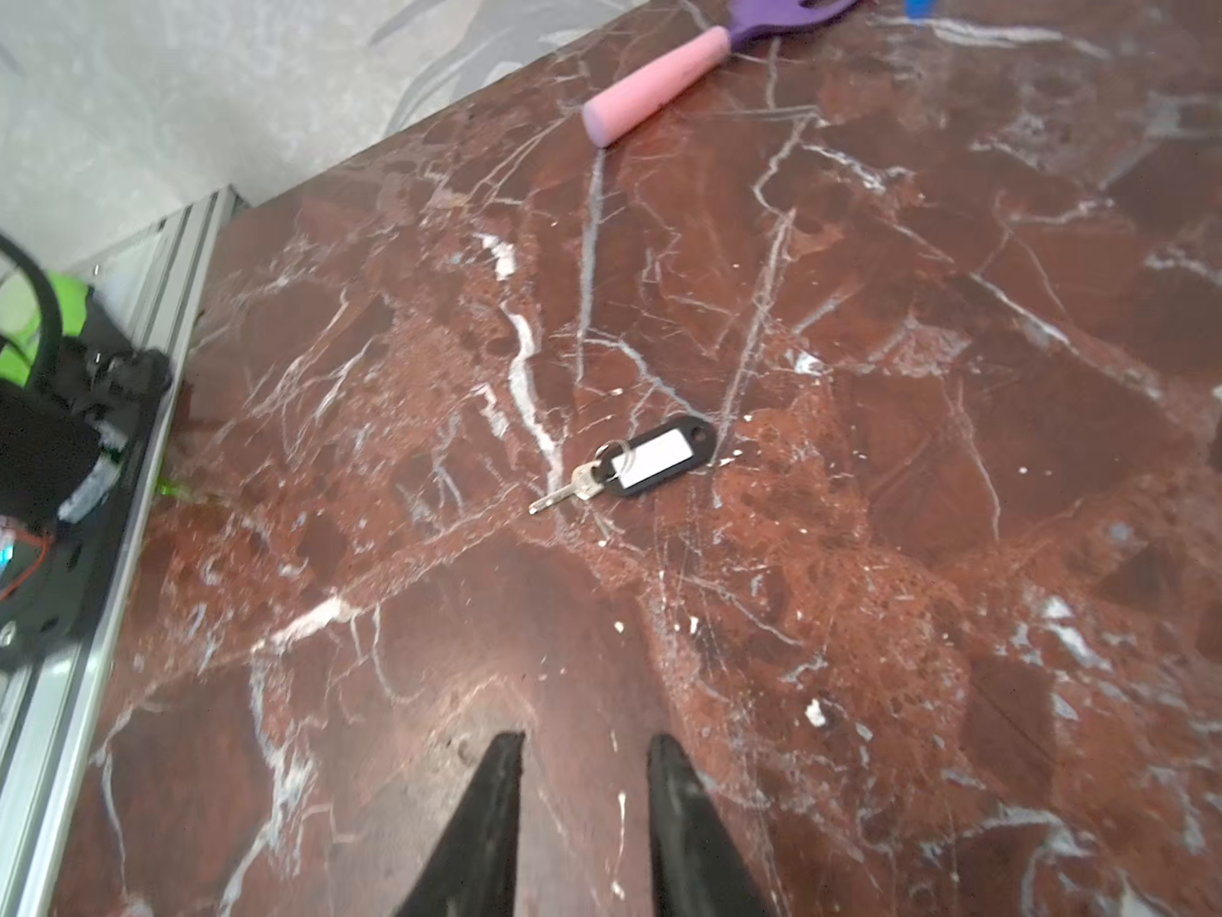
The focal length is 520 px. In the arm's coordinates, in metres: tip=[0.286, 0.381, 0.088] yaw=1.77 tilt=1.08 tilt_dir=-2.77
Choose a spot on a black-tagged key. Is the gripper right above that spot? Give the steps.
Black-tagged key: pixel (674, 447)
Where the gripper would land: (648, 786)
Error right in the image ~ 0.021 m
Error up in the image ~ 0.109 m
Image right, in the arm's axes = (cos(yaw), sin(yaw)) = (cos(1.77), sin(1.77)) = (-0.198, 0.980)
Image up, in the arm's axes = (-sin(yaw), cos(yaw)) = (-0.980, -0.198)
Move = error right * image right + error up * image up = 0.021 * (-0.198, 0.980) + 0.109 * (-0.980, -0.198) = (-0.111, -0.001) m
Target = tip + move = (0.286, 0.381) + (-0.111, -0.001) = (0.175, 0.380) m
Length of the move = sqrt((-0.111)**2 + (-0.001)**2) = 0.111 m
Lined up (within 0.02 m)? 0.111 >= 0.02, so no
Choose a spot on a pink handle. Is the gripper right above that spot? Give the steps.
Pink handle: pixel (628, 103)
Where the gripper would land: (648, 786)
Error right in the image ~ 0.021 m (measured parallel to the ground, though from here the point appears left of the landing spot)
Error up in the image ~ 0.337 m
Image right, in the arm's axes = (cos(yaw), sin(yaw)) = (cos(1.77), sin(1.77)) = (-0.198, 0.980)
Image up, in the arm's axes = (-sin(yaw), cos(yaw)) = (-0.980, -0.198)
Move = error right * image right + error up * image up = 0.021 * (-0.198, 0.980) + 0.337 * (-0.980, -0.198) = (-0.334, -0.046) m
Target = tip + move = (0.286, 0.381) + (-0.334, -0.046) = (-0.048, 0.335) m
Length of the move = sqrt((-0.334)**2 + (-0.046)**2) = 0.337 m
Lined up (within 0.02 m)? 0.337 >= 0.02, so no
